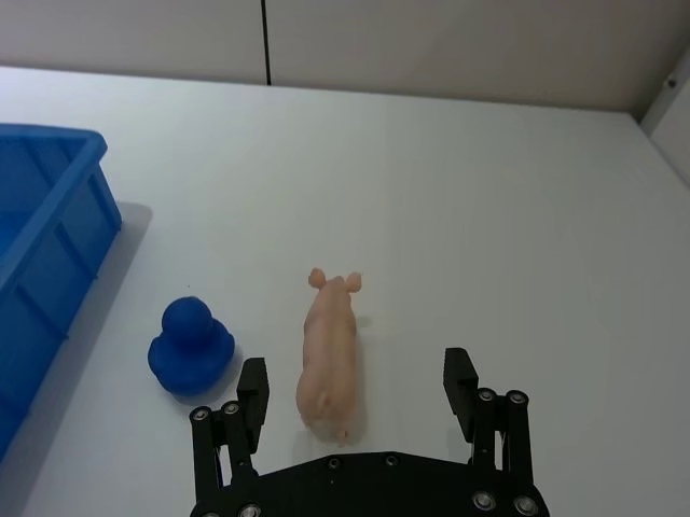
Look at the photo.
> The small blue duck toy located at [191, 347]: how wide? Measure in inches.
Maybe 1.7in.
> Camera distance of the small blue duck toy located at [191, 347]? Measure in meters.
Roughly 0.230m.
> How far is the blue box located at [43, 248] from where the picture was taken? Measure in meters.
Close to 0.232m.
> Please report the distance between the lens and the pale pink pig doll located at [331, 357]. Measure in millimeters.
That's 227mm.
